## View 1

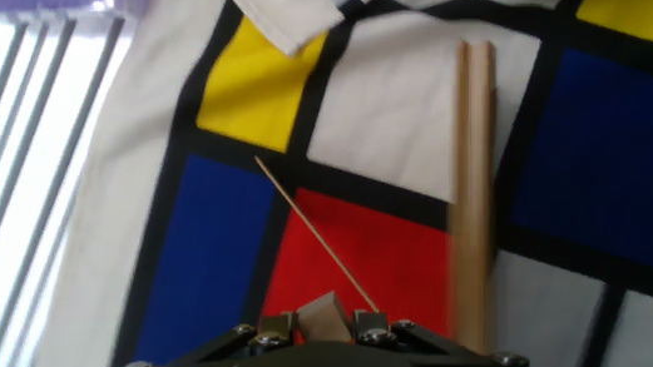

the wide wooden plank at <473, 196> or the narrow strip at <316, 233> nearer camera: the wide wooden plank
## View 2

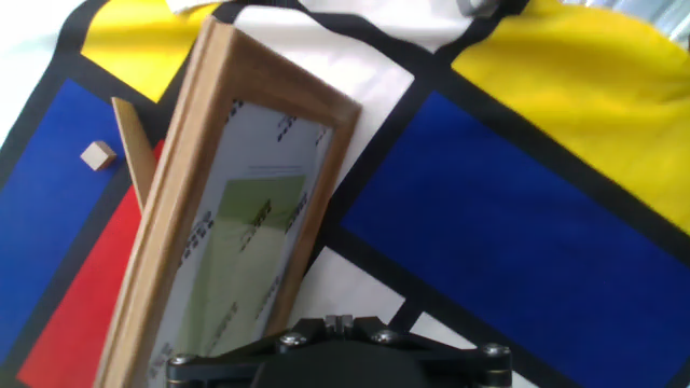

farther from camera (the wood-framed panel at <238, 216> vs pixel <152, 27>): pixel <152, 27>
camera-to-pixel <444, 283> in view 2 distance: 0.484 meters
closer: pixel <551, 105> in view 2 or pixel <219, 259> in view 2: pixel <219, 259> in view 2
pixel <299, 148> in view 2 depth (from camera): 0.366 meters
